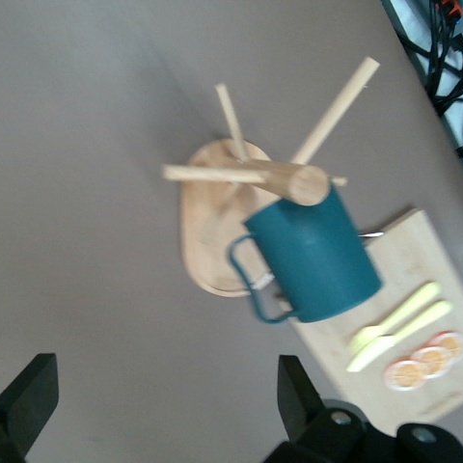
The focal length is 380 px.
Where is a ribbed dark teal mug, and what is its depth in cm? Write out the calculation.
Pixel: (311, 248)
Endpoints: (273, 205), (328, 317)
Size in the image = sqrt((328 - 273)**2 + (317 - 205)**2) = 125 px
Actual size ~ 9.3 cm
Depth = focal length * actual size / size in the image = 380 * 9.3 / 125 = 28.3 cm
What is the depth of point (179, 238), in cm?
52.1
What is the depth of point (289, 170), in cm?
23.5
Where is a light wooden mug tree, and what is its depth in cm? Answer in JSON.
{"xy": [212, 231], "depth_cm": 51.2}
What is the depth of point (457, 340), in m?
0.567
